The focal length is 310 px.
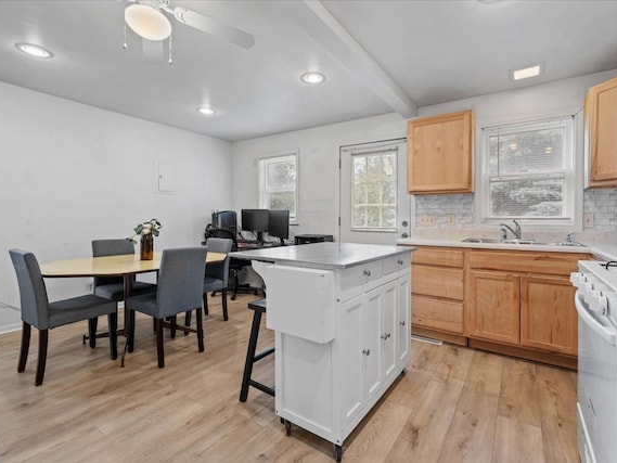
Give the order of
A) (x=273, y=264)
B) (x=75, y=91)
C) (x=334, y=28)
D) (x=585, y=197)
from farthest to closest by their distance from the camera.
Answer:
(x=75, y=91)
(x=585, y=197)
(x=334, y=28)
(x=273, y=264)

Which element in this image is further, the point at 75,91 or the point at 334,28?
the point at 75,91

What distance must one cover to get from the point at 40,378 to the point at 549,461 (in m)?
3.09

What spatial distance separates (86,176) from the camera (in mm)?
3764

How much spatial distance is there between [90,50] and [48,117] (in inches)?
56.8

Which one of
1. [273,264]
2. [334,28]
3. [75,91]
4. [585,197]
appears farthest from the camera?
[75,91]

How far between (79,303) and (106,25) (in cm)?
203

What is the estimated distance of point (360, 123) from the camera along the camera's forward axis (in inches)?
163

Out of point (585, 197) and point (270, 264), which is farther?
point (585, 197)

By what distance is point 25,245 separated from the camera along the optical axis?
335 cm

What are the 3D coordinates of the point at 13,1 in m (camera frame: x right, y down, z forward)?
(-1.84, -1.43, 2.00)

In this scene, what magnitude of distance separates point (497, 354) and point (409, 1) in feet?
9.15

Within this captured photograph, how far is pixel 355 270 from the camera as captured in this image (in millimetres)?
1643

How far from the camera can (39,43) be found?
2.46 m

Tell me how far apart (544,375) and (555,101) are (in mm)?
2421

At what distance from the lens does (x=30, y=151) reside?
336 cm

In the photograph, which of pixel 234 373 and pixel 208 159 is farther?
pixel 208 159

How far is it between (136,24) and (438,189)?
2.79m

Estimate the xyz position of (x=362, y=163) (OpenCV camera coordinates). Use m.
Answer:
(0.73, -0.92, 4.19)

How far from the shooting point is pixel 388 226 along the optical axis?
3.97m

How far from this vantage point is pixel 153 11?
164 cm

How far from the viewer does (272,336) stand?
307 centimetres

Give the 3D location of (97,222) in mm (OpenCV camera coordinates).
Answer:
(-2568, -105, 3866)
